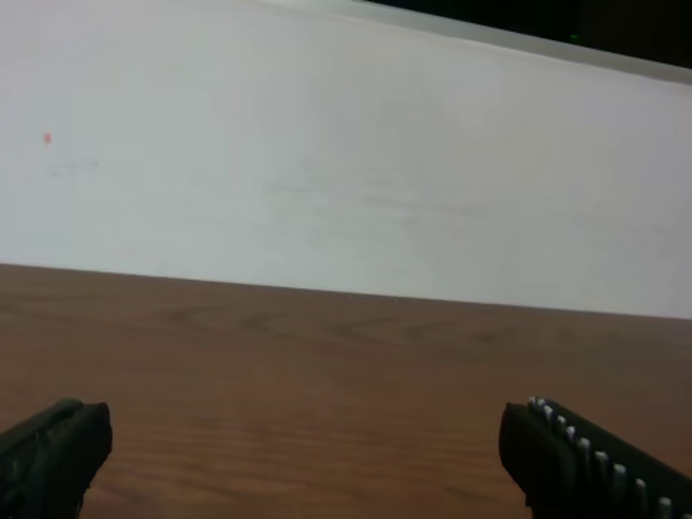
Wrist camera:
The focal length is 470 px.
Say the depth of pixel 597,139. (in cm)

68.6 centimeters.

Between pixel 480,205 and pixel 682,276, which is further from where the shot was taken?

Pixel 682,276, by depth.

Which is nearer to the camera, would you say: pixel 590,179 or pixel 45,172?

Going with pixel 45,172.

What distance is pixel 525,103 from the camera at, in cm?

That's 64.3 centimeters.

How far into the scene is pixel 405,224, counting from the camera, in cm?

The camera is 66.6 centimeters from pixel 405,224.

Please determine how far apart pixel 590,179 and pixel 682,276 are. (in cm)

roughly 26.8 centimeters

